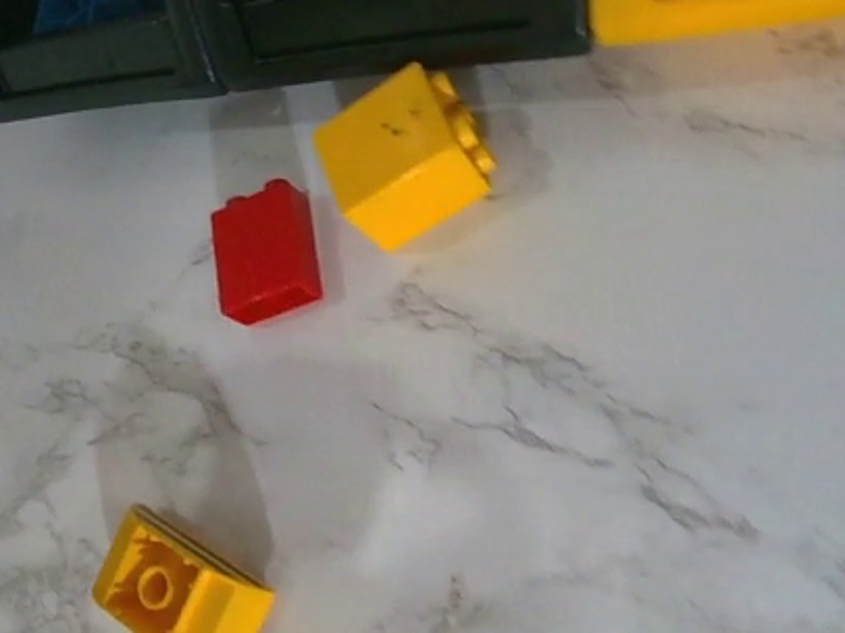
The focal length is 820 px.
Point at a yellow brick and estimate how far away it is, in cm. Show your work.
Position in the image: (404, 159)
Edges: (335, 197), (471, 115)
Apparent size = sqrt((471 - 335)**2 + (197 - 115)**2) = 159 px
Actual size ~ 4.4 cm
Distance = focal length * actual size / apparent size = 820 * 4.4 / 159 = 22.7 cm
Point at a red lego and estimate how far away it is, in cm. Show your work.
Position in the image: (267, 259)
Edges: (256, 195), (273, 315)
Apparent size = sqrt((273 - 256)**2 + (315 - 195)**2) = 121 px
Actual size ~ 4.0 cm
Distance = focal length * actual size / apparent size = 820 * 4.0 / 121 = 27.1 cm
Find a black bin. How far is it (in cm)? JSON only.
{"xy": [286, 19], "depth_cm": 24.8}
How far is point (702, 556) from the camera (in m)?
0.206
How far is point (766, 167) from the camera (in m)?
0.214
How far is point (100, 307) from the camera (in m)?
0.321
